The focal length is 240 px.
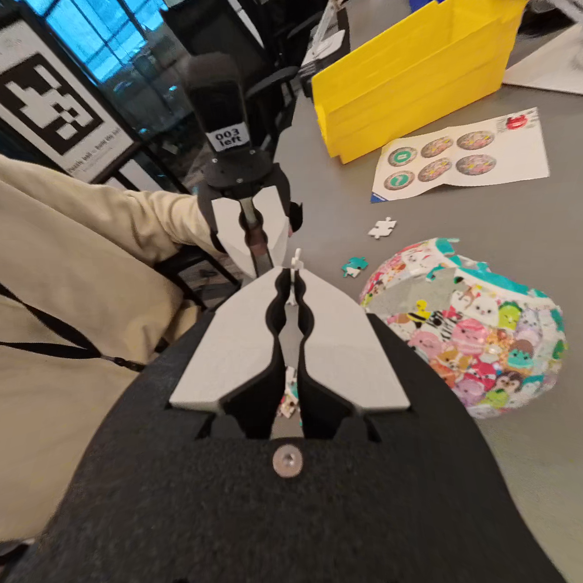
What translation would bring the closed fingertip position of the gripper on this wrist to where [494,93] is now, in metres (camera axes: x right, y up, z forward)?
(0.332, 0.313, 0.258)

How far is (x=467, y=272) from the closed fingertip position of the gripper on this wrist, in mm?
102

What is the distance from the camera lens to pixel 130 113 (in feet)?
11.71

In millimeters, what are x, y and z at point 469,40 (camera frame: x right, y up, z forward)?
(248, 349, 340)

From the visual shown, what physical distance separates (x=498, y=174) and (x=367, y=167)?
0.652 ft

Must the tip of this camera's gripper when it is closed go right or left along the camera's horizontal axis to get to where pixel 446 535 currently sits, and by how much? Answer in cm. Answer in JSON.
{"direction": "right", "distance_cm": 2.6}

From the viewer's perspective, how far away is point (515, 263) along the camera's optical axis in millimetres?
253

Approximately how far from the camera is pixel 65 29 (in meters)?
3.61

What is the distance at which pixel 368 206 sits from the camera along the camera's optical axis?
1.294 ft

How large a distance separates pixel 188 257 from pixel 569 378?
0.57 meters

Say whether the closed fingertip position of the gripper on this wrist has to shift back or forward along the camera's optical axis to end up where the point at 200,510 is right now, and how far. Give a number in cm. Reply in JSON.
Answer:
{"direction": "back", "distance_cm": 10.1}

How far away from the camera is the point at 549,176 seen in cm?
28.6

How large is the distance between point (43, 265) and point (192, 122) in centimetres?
421.1

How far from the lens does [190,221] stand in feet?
1.41

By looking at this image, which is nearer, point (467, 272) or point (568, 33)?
point (467, 272)

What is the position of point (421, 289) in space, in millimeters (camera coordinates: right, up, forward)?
(80, 1, 150)

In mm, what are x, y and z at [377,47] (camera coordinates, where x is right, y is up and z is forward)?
(173, 489, 490)

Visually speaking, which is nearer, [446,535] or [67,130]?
[446,535]

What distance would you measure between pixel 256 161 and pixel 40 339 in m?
0.34

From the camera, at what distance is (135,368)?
0.37 meters

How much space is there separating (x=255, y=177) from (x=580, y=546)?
14.17 inches

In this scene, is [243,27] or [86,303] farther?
[243,27]

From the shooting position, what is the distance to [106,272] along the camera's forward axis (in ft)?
1.27

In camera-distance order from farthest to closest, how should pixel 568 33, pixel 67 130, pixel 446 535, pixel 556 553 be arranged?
pixel 67 130, pixel 568 33, pixel 556 553, pixel 446 535

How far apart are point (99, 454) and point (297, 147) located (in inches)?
27.53

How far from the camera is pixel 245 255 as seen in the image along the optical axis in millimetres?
215

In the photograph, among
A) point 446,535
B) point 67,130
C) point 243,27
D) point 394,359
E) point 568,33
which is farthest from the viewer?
point 243,27
